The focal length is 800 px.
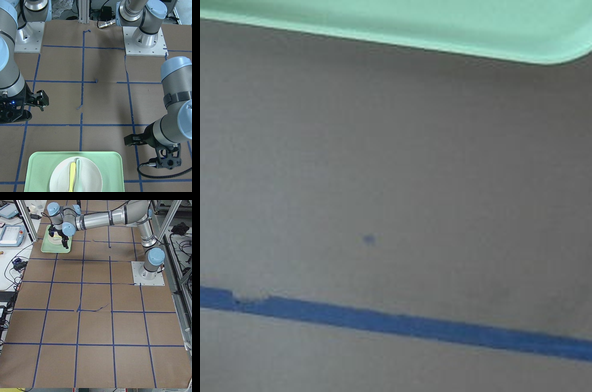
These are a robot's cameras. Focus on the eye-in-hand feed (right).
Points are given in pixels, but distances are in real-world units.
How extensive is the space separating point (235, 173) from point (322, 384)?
0.337ft

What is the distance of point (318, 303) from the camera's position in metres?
0.36

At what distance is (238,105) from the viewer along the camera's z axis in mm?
342

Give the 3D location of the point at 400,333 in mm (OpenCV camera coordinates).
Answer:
(2, 61, 356)

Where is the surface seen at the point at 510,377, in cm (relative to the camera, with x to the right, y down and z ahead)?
(5.1, 8.1, 35.5)

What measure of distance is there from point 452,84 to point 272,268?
113 millimetres

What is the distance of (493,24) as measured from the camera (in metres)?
0.32

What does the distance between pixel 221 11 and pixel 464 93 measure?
106 millimetres

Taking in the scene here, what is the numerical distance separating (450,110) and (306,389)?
0.468 feet

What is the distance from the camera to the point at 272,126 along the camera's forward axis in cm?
34.2

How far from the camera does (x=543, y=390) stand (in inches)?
13.99

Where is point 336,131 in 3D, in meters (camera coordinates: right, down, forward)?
(-0.025, -0.028, 0.340)

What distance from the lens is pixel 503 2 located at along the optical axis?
322 mm

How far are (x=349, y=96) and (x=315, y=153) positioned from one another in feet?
0.09

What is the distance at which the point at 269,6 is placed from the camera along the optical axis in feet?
1.08

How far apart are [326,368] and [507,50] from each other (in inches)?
6.41

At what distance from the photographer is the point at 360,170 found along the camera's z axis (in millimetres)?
343

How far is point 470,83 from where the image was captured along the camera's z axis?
0.33m
